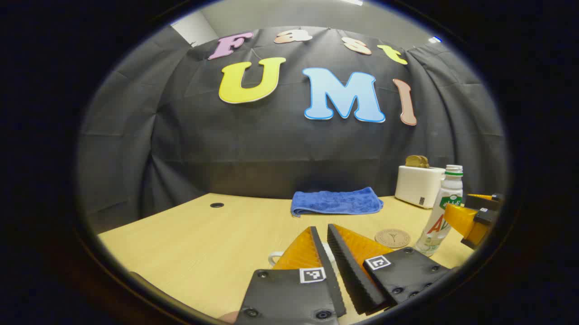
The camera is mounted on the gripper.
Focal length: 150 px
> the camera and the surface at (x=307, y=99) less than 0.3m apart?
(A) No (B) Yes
(A) No
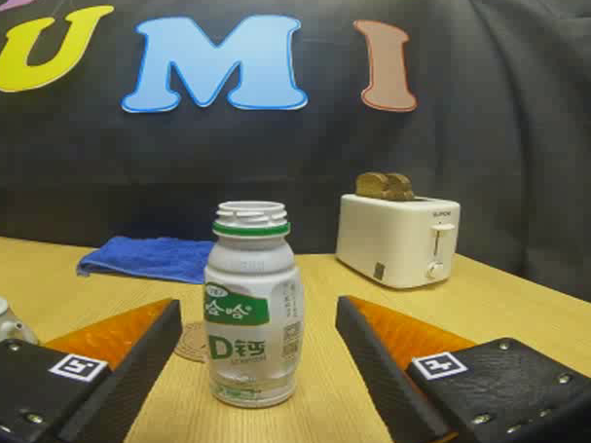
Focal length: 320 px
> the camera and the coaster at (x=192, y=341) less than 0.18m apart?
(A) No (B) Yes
(A) No
